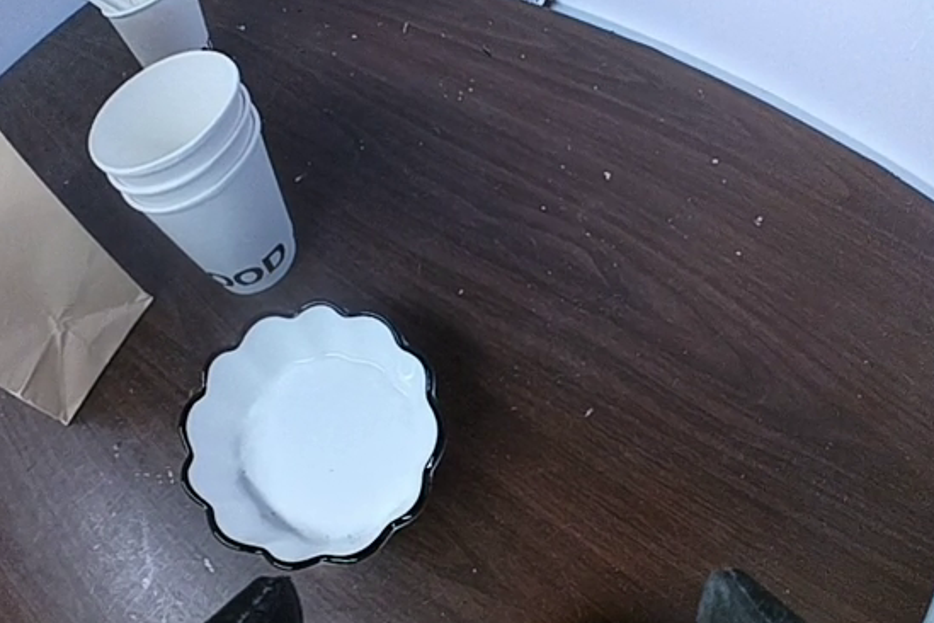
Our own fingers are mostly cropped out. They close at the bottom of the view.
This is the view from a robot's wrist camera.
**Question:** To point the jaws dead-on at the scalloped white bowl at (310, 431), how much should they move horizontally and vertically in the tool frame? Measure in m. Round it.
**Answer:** left: 0.10 m and down: 0.10 m

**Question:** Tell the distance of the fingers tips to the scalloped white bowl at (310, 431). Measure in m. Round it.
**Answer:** about 0.24 m

